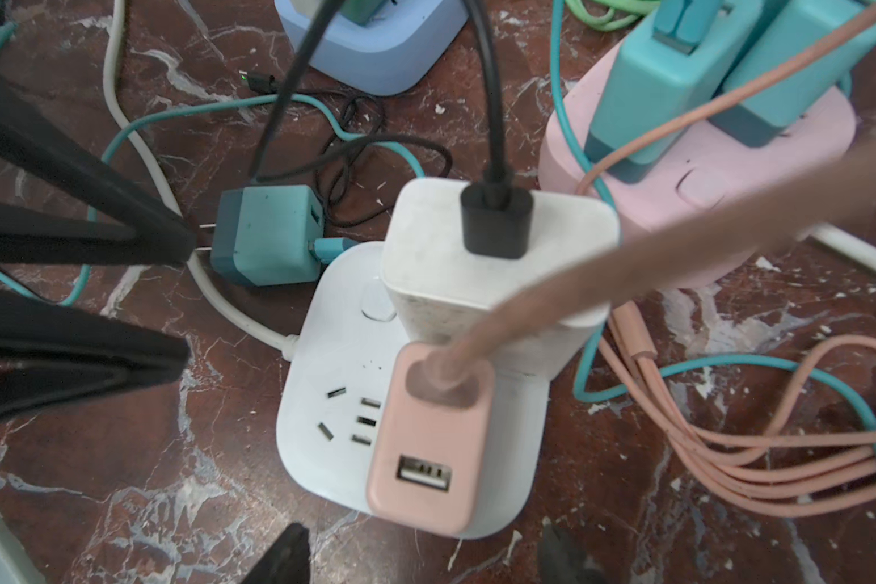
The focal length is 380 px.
Question: Measured directly from the gripper's fingertips, is the teal plug at (266, 239) at most 23 centimetres away?
Answer: yes

Question: To put the teal plug at (266, 239) where the pink plug at (430, 450) is, should it go right or left in the photo?
Answer: right

Question: For the white plug at (436, 274), the stationary target, which direction must the teal plug at (266, 239) be moved horizontally in the image?
Answer: right

Question: Is the white socket block at (337, 450) aligned with the gripper's forward direction to within 2 centimetres?
Answer: no

Question: Relative to the camera, is the white plug at (436, 274) closer or farther than the teal plug at (266, 239)?
Answer: closer

Question: Relative to the photo, should the white socket block at (337, 450) be pushed down or up so it arrives at the white plug at (436, 274)?
Answer: up

